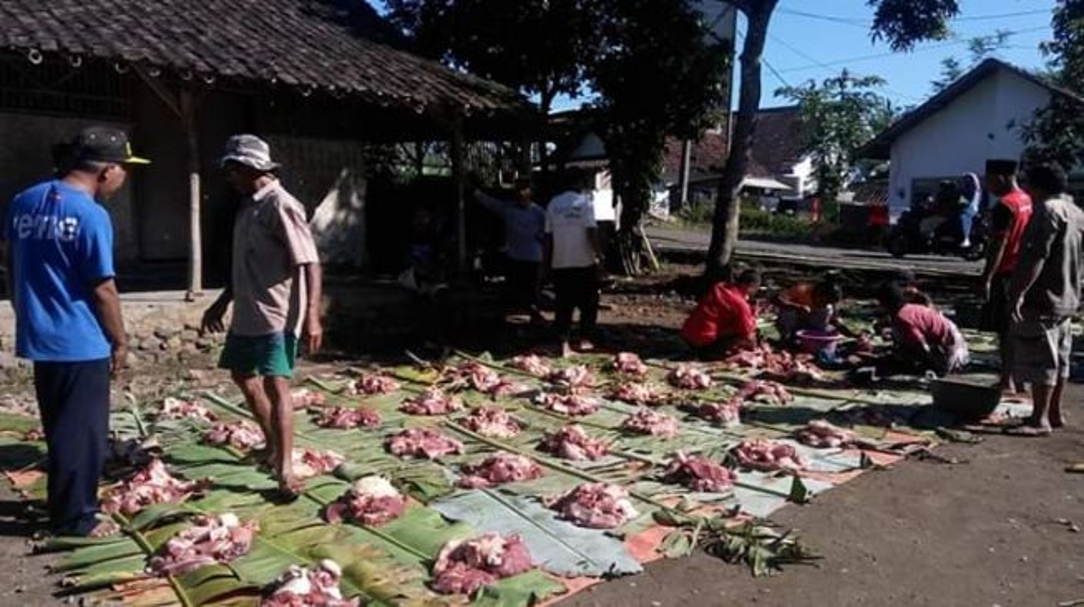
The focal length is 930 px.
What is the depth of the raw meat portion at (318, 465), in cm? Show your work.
Opposite edges: (292, 460), (344, 460)
True size ≈ 31.0 cm
Size in the image = 344 − 292 = 52 px
Distance from the camera = focal length × true size / size in the image = 930 × 31.0 / 52 = 554.4 cm
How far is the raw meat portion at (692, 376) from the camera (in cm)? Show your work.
Opposite edges: (666, 375), (712, 379)
True size ≈ 40.0 cm
Size in the image = √((712 − 666)² + (379 − 375)²) = 46 px
Distance from the camera = focal length × true size / size in the image = 930 × 40.0 / 46 = 808.7 cm
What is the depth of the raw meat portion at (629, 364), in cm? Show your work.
Opposite edges: (610, 361), (647, 369)
True size ≈ 36.4 cm
Size in the image = √((647 − 610)² + (369 − 361)²) = 38 px
Distance from the camera = focal length × true size / size in the image = 930 × 36.4 / 38 = 890.8 cm
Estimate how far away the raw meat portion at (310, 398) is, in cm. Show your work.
Opposite edges: (291, 399), (325, 397)
True size ≈ 27.1 cm
Size in the image = √((325 − 291)² + (399 − 397)²) = 34 px
Distance from the camera = focal length × true size / size in the image = 930 × 27.1 / 34 = 741.3 cm
